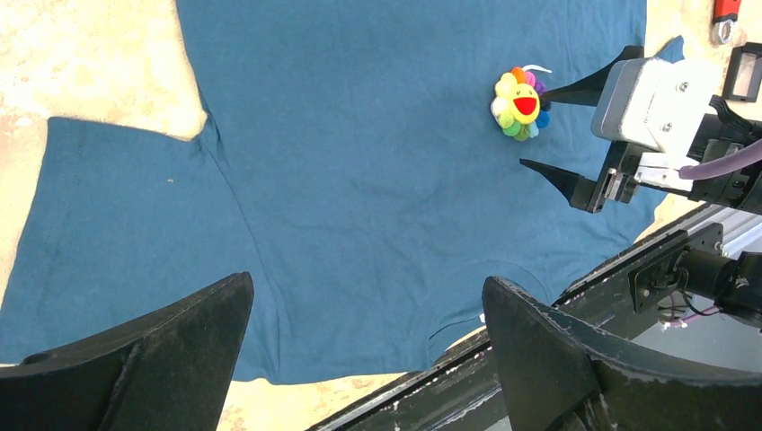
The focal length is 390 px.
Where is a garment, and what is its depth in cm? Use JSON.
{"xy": [348, 188], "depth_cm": 34.3}
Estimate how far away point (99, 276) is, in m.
0.282
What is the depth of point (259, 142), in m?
0.300
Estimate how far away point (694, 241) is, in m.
0.575
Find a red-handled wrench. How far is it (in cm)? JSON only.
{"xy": [726, 26], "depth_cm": 49.5}
